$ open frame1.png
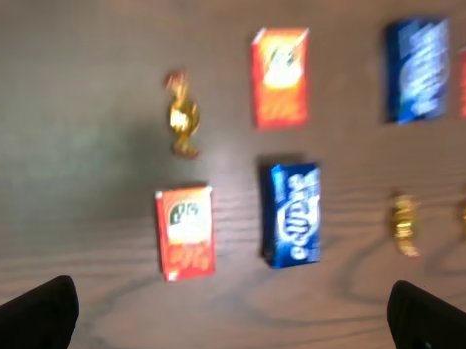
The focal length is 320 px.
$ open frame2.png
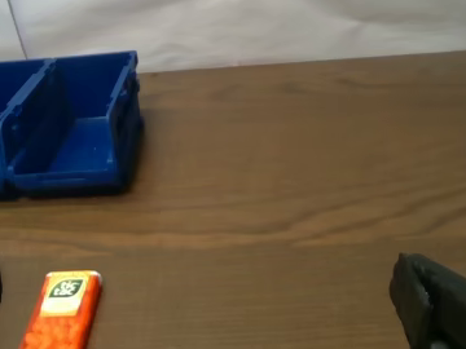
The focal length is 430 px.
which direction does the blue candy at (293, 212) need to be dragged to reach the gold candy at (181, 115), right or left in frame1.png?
left
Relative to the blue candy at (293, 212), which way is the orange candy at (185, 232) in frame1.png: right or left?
left
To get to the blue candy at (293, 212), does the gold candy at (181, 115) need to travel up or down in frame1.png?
down
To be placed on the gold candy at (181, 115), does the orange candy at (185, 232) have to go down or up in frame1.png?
up
